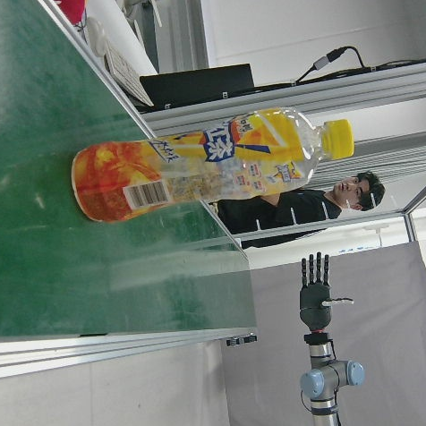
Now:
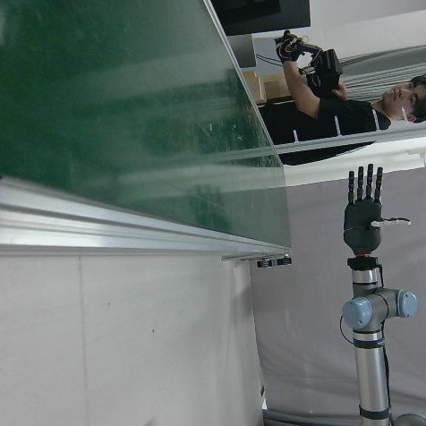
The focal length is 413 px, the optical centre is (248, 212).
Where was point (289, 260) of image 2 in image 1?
[255, 338]
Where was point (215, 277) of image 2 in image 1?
[189, 357]
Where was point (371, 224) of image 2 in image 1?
[322, 303]
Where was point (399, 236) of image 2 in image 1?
[351, 311]
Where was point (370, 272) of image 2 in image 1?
[324, 346]
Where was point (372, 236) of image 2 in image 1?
[324, 314]
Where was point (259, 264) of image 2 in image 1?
[228, 343]
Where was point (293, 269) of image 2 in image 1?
[259, 346]
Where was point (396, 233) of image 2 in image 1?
[348, 309]
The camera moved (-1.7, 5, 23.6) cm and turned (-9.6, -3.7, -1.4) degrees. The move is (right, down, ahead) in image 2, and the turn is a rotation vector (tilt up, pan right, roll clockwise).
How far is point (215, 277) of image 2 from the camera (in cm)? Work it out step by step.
Same point in image 1: (189, 357)
Lens distortion: small
With the camera's turn undone = (189, 357) rotated by (9.6, 3.7, 1.4) degrees = (215, 281)
Shift in y = 281 - 277 = 4 px, too small to triangulate
Depth ≈ 113.0 cm
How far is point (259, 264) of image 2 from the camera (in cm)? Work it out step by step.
Same point in image 1: (228, 343)
Lens distortion: small
With the camera's turn undone = (228, 343) rotated by (9.6, 3.7, 1.4) degrees = (253, 270)
Shift in x = 253 - 259 = -6 px, too small to triangulate
Depth ≈ 132.2 cm
